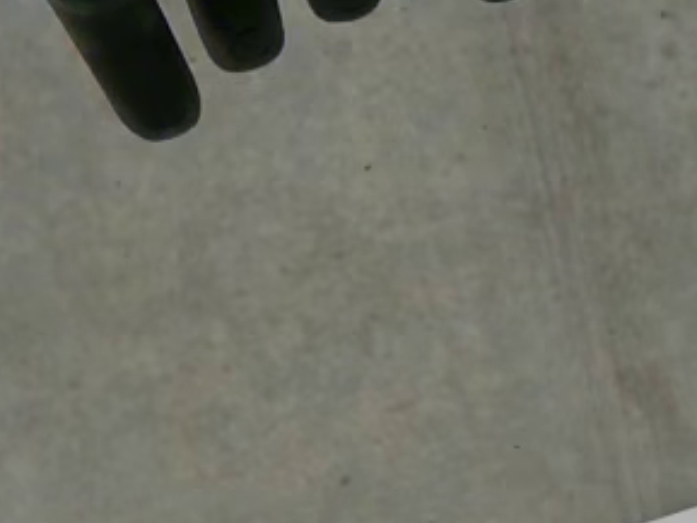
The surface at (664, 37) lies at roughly 0.706 meters from the camera.
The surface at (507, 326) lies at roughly 0.702 meters from the camera.
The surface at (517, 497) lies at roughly 0.704 meters from the camera.
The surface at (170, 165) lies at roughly 0.688 meters from the camera.
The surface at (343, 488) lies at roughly 0.696 meters from the camera.
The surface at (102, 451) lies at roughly 0.687 meters from the camera.
